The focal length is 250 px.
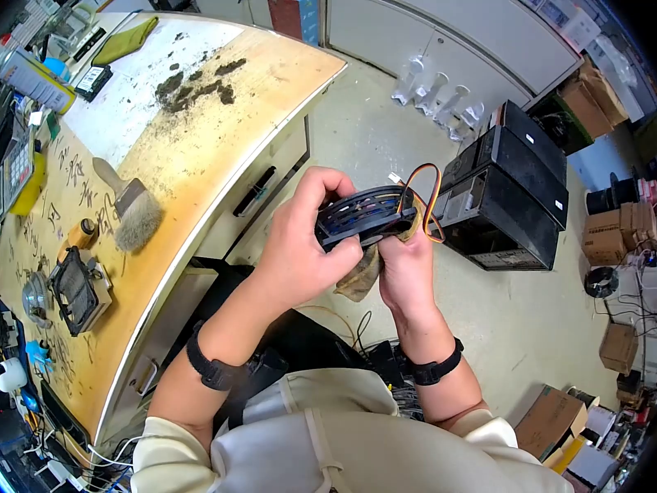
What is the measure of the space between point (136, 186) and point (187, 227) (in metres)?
0.088

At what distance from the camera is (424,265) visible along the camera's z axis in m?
0.229

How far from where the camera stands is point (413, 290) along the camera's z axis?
226 millimetres

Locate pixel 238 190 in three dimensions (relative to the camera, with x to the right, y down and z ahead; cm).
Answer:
(-14.4, -9.1, 38.2)

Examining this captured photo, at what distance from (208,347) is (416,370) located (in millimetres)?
225

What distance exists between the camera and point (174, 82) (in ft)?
0.811

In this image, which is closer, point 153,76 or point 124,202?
point 124,202

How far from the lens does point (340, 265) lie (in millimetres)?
183

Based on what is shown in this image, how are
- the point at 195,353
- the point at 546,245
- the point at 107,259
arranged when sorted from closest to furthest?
the point at 195,353 < the point at 107,259 < the point at 546,245

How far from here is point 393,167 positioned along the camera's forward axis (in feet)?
3.313

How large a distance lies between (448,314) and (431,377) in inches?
34.24

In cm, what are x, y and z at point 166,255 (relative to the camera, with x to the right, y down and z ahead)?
(-17.5, 0.8, 23.3)

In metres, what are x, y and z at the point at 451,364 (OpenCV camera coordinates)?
(0.147, 0.135, 0.247)

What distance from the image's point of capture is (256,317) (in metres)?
0.207

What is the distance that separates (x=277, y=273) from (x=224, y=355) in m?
0.098

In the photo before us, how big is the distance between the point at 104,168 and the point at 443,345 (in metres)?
0.481

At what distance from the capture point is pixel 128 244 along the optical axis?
205mm

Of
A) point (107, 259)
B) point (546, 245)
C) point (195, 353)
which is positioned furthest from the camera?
point (546, 245)

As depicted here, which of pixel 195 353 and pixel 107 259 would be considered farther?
pixel 107 259

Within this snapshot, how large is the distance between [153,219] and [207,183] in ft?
0.235

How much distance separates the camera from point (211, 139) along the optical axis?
0.247m

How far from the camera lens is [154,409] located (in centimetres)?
19.0
